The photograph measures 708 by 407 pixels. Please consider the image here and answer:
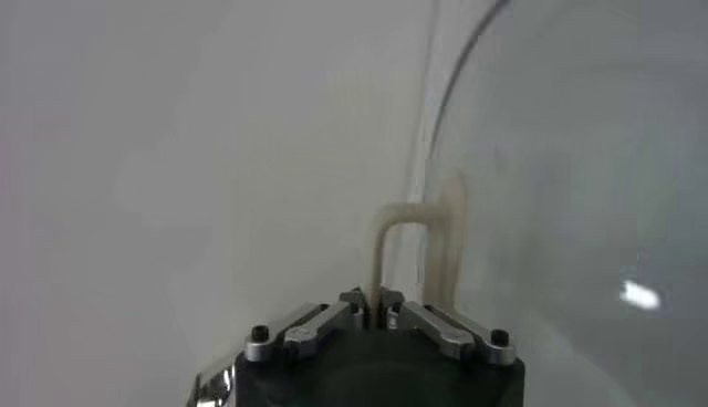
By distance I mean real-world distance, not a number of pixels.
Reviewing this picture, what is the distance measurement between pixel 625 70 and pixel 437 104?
0.934 feet

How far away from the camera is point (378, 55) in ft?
1.635

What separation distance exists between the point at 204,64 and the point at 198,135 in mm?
97

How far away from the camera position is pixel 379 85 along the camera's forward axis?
1.667ft

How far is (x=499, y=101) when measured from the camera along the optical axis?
0.279 m

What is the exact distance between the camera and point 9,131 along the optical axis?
19.94 inches

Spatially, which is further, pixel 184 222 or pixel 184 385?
pixel 184 385

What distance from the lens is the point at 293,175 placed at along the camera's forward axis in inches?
21.14

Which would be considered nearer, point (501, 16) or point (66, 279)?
point (501, 16)

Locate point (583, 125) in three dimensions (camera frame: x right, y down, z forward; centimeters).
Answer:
(11.6, -4.1, 18.4)

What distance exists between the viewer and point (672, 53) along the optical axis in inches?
5.51

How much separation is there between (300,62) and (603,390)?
1.560ft

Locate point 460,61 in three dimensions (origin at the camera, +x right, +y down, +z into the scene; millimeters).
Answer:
(109, -149, 375)

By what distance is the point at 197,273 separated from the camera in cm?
57.2

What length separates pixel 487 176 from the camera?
0.285 m

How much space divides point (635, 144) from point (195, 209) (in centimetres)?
53.4

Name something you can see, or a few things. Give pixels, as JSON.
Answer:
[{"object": "glass", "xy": [575, 188]}]

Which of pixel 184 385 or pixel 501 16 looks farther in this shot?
pixel 184 385
